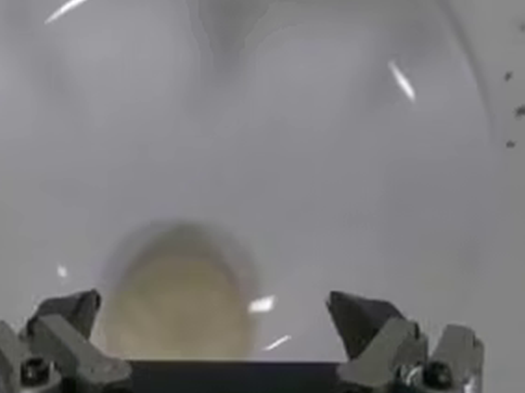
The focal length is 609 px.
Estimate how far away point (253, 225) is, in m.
0.345
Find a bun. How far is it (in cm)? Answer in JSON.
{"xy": [181, 297], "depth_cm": 34.3}
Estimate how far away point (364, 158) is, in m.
0.347
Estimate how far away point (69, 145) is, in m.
0.332
